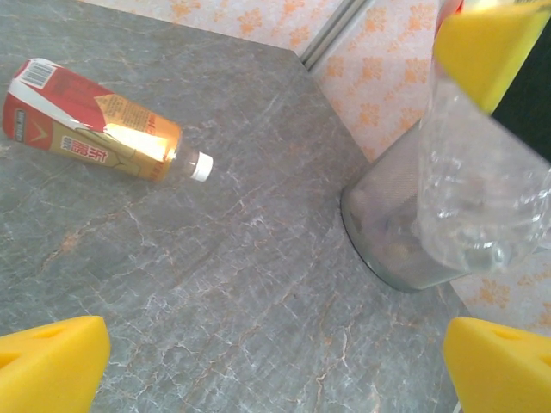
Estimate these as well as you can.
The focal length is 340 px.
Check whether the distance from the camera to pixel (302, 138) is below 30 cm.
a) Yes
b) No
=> b) No
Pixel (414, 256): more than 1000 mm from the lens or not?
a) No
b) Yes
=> a) No
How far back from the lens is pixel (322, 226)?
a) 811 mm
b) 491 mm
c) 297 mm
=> b) 491 mm
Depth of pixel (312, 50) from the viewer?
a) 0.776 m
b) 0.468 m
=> a) 0.776 m
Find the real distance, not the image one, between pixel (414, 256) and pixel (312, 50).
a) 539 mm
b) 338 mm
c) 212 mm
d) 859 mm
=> a) 539 mm
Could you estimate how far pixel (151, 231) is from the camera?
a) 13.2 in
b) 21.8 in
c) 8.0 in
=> a) 13.2 in
